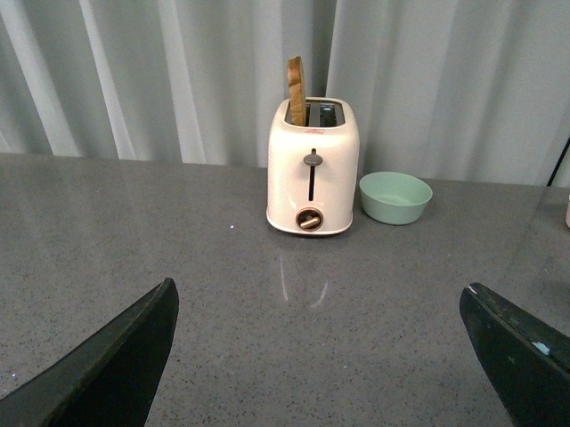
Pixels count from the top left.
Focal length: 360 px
Which way should a virtual pan shift the view, right or left, so that the green bowl at pixel (401, 208) drifts toward the centre? right
To slide the green bowl at pixel (401, 208) to the nearest side edge of the photo, which way should it move, left or right? right
